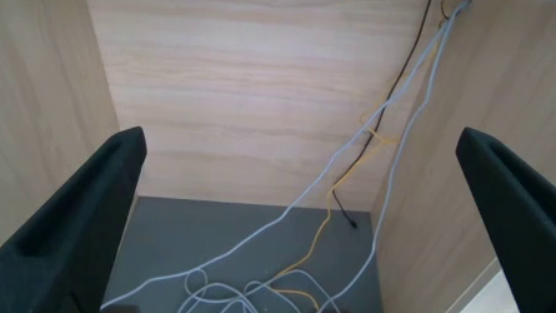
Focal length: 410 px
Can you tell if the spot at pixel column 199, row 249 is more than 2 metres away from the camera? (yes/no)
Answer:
No.
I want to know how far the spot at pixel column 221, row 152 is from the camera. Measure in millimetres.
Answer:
1177 millimetres.
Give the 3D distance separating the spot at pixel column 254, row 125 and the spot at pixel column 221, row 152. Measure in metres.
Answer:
0.140 metres.
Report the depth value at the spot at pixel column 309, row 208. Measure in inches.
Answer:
52.0 inches.
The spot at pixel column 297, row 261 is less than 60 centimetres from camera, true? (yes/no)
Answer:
No.
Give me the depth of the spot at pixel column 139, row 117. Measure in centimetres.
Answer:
109.4 centimetres.
